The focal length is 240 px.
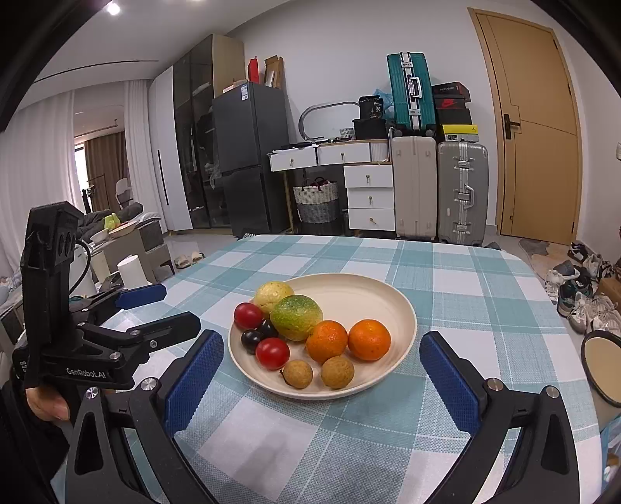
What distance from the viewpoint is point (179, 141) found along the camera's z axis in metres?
2.133

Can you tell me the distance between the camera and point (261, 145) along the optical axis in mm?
1749

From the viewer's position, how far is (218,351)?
0.339ft

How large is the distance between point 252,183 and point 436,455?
2.105 meters

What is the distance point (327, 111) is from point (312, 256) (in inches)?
73.09

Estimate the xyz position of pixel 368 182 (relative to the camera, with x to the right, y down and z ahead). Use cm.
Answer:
(31.6, -58.7, 152.8)

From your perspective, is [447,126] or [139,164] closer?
[447,126]

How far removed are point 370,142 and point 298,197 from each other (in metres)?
0.698

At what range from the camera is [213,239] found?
7.983ft

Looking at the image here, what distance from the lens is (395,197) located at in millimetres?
1498

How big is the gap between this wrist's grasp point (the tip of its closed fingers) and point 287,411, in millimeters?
98

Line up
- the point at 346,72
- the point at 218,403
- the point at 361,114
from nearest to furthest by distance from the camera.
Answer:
the point at 218,403
the point at 361,114
the point at 346,72

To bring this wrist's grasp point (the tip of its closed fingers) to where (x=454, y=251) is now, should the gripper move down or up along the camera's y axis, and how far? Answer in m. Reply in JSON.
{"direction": "up", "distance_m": 0.072}

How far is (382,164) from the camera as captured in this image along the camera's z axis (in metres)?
1.433

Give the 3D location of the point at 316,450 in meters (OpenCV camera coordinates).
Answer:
(-0.004, 0.134, 0.138)

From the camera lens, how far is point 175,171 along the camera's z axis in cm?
235.9

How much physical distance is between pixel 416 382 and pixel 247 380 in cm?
15.8

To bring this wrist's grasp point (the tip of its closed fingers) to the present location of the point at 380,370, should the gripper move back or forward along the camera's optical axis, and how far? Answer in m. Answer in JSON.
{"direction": "forward", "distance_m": 0.065}

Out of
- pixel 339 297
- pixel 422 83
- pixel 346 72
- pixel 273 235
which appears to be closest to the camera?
pixel 339 297

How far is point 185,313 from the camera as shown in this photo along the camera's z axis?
141mm

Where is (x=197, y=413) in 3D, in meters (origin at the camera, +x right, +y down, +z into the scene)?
(-0.114, 0.133, 0.167)

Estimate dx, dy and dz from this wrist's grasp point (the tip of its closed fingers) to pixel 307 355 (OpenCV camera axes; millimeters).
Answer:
(-15, 50, 99)

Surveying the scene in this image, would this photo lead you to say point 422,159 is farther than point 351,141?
No

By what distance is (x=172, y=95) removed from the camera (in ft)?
6.088

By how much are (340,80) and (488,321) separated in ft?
7.130

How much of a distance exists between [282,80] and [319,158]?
1.158 metres

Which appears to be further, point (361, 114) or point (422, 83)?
point (361, 114)
